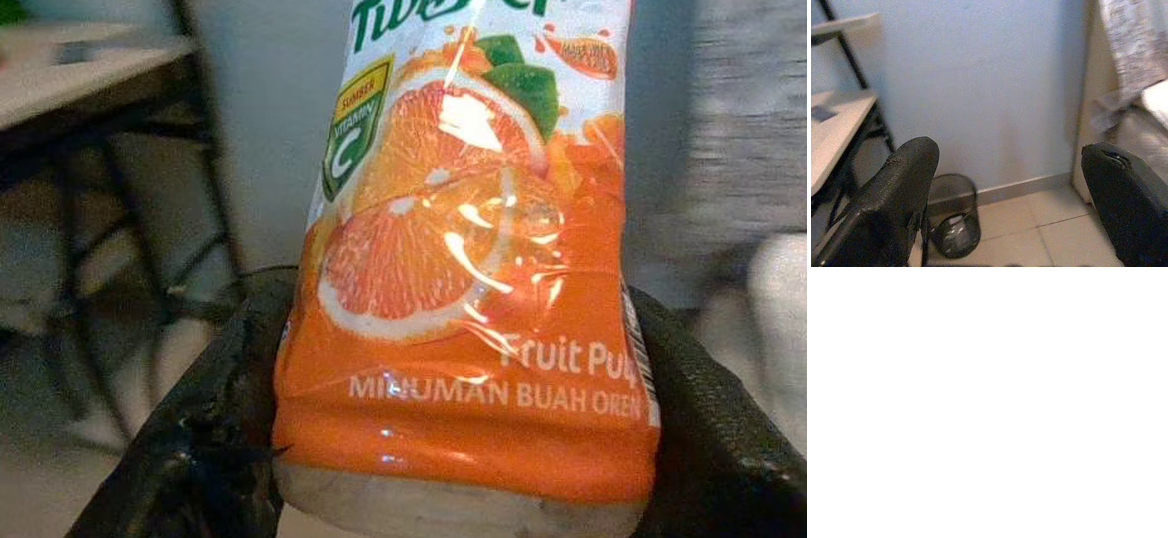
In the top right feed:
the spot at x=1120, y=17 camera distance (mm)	521
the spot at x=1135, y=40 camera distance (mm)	541
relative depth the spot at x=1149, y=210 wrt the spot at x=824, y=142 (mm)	-366
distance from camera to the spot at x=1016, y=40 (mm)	682
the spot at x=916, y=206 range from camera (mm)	75
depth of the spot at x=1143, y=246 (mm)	65
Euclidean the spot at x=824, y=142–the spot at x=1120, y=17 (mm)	682
